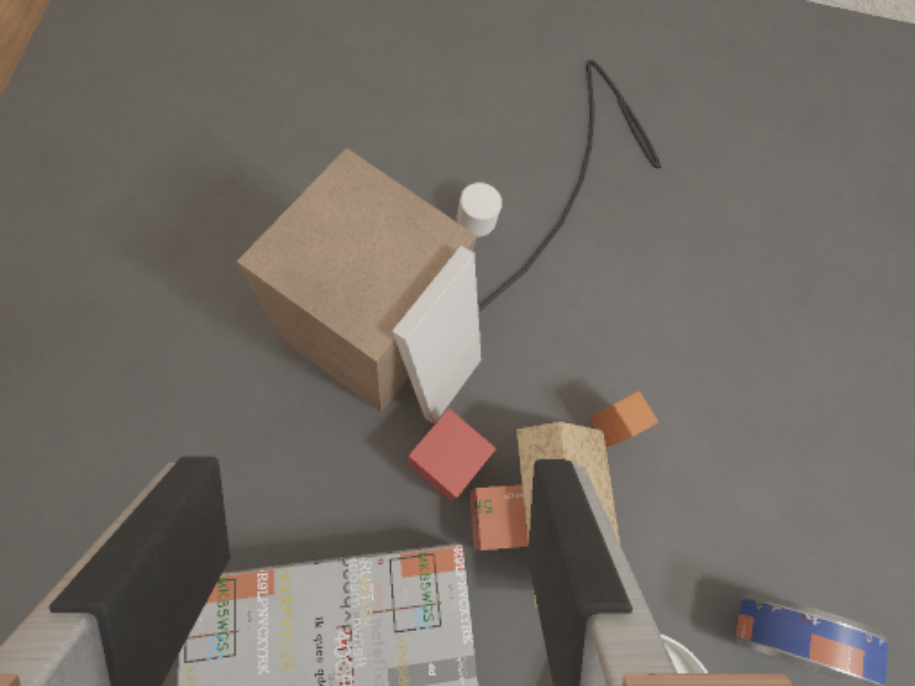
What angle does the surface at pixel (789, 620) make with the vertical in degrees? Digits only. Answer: 39
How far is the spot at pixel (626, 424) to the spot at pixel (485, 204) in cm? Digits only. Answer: 21.0
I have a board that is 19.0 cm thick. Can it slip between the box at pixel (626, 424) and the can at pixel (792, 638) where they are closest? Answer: No
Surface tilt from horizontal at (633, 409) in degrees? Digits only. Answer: 0
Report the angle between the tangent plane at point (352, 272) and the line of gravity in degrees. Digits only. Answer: 90
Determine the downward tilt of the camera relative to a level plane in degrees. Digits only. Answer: 71
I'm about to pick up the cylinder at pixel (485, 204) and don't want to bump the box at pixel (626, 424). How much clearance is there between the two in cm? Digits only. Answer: 18.0
